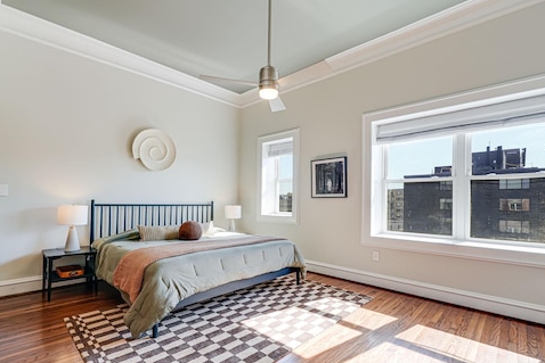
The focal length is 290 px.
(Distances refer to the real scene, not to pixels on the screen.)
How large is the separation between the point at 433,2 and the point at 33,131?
451cm

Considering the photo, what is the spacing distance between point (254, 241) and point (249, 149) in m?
2.40

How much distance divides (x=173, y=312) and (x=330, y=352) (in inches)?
61.1

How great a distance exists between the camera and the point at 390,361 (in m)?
1.95

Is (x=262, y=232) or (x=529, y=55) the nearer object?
(x=529, y=55)

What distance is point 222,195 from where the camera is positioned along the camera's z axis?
17.3 ft

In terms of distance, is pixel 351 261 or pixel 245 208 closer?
pixel 351 261

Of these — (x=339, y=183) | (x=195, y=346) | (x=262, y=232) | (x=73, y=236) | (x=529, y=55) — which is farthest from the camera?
(x=262, y=232)

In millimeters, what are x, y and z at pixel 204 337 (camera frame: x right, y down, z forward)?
(-552, 1273, 2245)

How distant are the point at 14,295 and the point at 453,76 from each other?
210 inches

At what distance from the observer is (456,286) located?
9.92 feet

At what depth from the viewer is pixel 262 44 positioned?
3.77 m

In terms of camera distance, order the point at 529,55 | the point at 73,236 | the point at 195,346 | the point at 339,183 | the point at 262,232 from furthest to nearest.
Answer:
the point at 262,232 > the point at 339,183 > the point at 73,236 > the point at 529,55 > the point at 195,346

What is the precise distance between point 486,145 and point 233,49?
3161mm

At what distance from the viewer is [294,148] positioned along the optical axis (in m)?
4.60

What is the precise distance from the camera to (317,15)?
3.17 meters

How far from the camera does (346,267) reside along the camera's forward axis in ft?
12.8

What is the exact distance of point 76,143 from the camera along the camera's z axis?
3.60 meters

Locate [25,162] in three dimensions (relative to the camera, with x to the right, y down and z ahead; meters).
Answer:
(-2.79, -0.21, 3.23)

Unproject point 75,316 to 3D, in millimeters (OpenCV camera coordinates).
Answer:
(-1842, 1276, 2587)

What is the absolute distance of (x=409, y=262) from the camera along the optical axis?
3.37 m

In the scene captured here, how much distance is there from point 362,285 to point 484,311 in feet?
4.21
